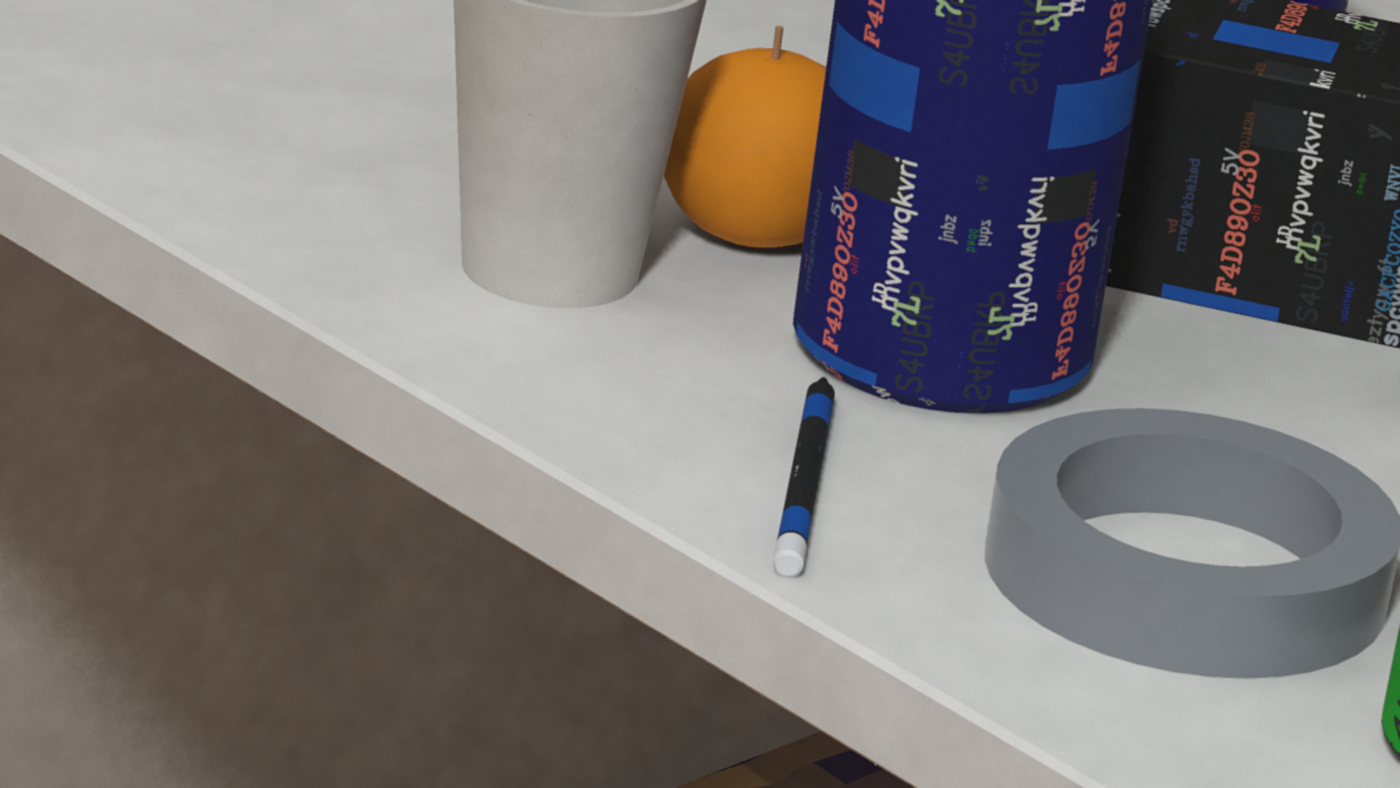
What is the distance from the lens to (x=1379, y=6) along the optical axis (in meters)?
1.628

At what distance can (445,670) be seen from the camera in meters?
2.136

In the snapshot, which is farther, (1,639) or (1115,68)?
(1,639)

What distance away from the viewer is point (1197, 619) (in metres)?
1.142

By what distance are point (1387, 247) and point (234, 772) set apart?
0.862 metres

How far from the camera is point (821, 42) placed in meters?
1.532

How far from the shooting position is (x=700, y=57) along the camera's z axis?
4.941 feet

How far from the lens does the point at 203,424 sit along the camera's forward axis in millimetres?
1959

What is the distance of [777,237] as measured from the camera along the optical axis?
1.348m

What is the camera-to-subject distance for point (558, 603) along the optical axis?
7.139 feet

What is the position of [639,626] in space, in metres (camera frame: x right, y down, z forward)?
(-0.030, 0.115, 2.227)

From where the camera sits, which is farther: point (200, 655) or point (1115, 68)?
point (200, 655)

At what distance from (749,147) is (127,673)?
73.4 cm

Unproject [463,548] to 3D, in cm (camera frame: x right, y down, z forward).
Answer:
(-11.1, 7.3, 211.2)

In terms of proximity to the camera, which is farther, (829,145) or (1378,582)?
(829,145)

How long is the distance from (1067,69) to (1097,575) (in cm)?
15.8

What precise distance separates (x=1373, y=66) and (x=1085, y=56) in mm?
150
